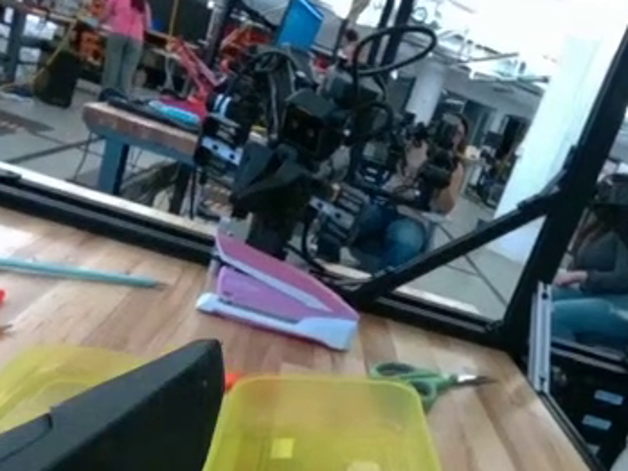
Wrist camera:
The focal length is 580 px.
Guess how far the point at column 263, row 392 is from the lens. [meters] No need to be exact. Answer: about 0.45 meters
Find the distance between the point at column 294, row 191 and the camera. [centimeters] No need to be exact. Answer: about 72 centimeters
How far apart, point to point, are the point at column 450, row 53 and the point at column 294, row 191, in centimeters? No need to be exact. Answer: about 432 centimeters
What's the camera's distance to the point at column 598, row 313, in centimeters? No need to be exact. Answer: about 239 centimeters
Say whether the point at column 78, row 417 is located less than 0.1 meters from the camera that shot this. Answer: yes
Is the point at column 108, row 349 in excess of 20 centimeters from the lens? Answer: yes
